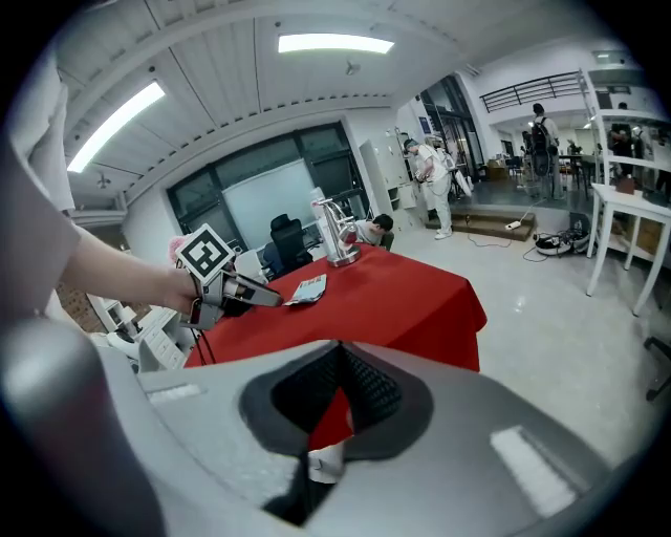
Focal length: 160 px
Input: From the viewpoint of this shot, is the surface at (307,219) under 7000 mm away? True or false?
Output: True
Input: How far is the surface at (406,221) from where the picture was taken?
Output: 2780 mm
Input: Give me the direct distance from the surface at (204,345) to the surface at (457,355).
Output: 754 mm
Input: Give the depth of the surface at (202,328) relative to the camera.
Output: 215 mm
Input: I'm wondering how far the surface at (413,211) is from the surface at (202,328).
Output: 3235 mm
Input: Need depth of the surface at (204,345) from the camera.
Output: 415 mm
